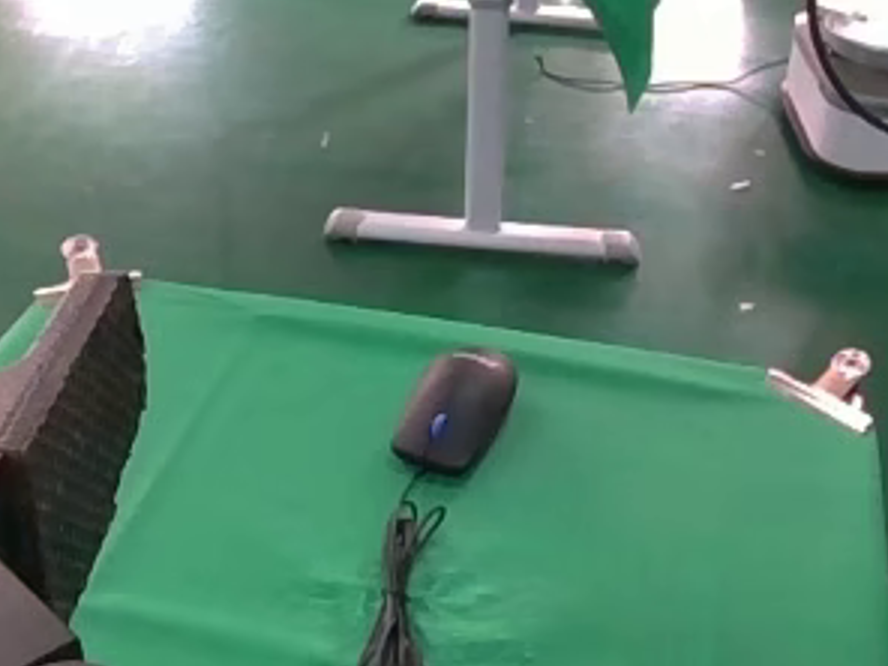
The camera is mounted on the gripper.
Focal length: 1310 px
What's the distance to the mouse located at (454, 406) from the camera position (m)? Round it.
0.85 metres
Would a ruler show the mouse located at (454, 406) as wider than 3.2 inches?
No
